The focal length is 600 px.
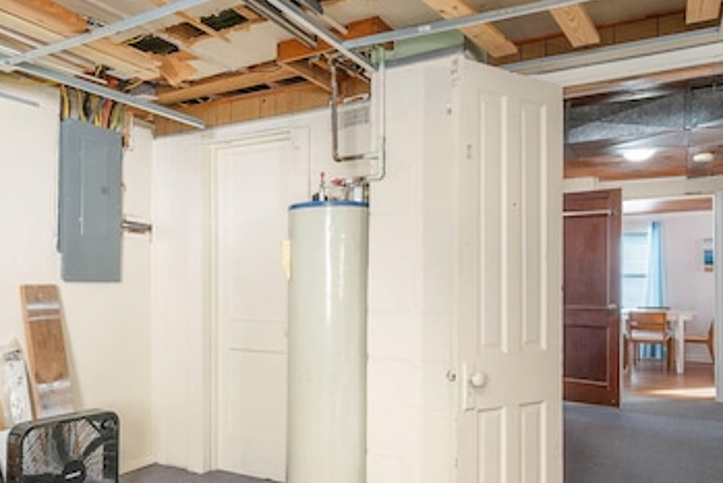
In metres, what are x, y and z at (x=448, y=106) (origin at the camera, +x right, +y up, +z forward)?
(0.38, 0.60, 2.83)

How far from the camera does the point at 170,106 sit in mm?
4020

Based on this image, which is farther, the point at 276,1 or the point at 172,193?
the point at 172,193

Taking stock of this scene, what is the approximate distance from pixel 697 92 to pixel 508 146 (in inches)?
92.4

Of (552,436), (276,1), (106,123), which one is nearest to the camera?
(276,1)

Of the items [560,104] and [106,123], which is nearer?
[560,104]

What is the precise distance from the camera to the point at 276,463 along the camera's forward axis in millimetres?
3749

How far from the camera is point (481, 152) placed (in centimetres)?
266

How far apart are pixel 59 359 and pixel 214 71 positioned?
188 cm

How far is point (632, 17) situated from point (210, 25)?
199cm

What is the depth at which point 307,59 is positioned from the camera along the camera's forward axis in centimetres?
324

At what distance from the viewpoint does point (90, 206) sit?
3.55m

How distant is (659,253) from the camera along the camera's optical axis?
1110cm

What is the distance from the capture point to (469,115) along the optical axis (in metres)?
2.62

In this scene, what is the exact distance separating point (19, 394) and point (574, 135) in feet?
14.6

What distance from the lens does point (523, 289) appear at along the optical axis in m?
2.77

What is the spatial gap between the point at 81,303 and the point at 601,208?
212 inches

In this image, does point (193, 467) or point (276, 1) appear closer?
point (276, 1)

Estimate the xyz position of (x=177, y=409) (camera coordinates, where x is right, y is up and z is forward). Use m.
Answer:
(-1.27, -1.15, 3.93)

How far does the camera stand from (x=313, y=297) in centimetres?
305

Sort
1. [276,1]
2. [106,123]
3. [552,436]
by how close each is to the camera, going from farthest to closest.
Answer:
[106,123] > [552,436] > [276,1]

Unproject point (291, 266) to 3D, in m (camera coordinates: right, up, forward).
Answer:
(-0.38, -0.14, 3.12)

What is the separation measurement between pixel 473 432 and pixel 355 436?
0.72 meters
